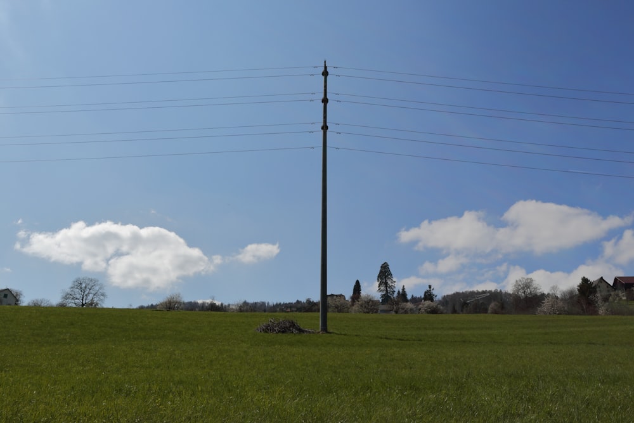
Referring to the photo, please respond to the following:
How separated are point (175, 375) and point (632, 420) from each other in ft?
37.5

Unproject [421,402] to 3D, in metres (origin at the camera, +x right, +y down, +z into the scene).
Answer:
(2.35, 4.27, 9.88)

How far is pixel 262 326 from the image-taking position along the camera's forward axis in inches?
1438

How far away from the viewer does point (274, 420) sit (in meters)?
7.95

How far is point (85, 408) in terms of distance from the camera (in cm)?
837

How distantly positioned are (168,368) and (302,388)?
602 cm

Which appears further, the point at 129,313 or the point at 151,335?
the point at 129,313

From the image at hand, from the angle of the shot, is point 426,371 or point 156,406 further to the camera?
point 426,371

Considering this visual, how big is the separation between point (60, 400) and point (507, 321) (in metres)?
67.8

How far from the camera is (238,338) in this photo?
30.6 meters

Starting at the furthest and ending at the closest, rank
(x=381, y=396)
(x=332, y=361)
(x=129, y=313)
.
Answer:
(x=129, y=313), (x=332, y=361), (x=381, y=396)

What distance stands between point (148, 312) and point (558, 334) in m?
45.1

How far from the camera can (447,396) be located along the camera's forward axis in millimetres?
10539

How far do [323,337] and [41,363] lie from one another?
20.0 m

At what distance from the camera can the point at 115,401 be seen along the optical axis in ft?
30.0

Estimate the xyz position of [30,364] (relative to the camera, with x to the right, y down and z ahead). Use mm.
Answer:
(-10173, 5418, 15656)

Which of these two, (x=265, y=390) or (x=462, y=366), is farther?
(x=462, y=366)

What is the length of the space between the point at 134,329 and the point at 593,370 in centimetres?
3061

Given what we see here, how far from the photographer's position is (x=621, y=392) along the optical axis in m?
11.6

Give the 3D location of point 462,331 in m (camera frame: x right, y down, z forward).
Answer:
(15.61, 12.86, 47.38)

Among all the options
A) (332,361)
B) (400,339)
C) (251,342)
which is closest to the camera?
(332,361)

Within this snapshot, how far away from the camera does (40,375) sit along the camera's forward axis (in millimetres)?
12766

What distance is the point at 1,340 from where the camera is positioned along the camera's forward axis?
25484 millimetres
